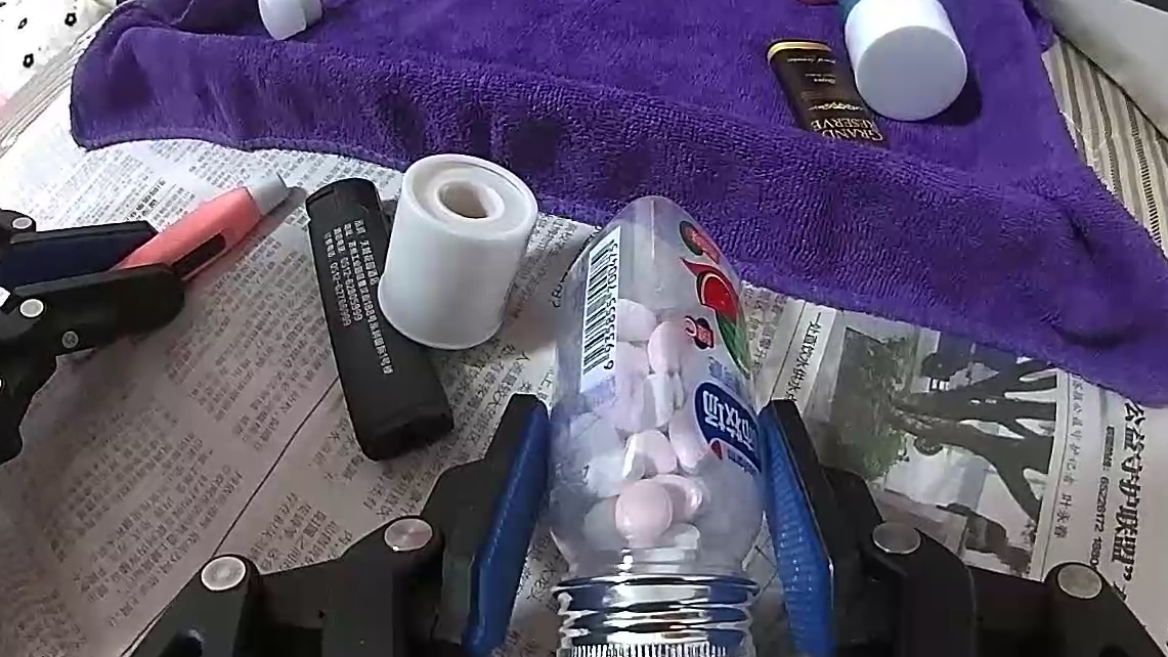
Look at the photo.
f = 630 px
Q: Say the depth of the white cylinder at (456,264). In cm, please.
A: It's 11.6 cm away.
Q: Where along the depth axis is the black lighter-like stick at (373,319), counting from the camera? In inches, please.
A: 5.0 in, roughly.
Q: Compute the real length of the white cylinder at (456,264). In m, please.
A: Probably 0.041 m.
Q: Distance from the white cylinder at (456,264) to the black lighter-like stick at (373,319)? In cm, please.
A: About 2.9 cm.
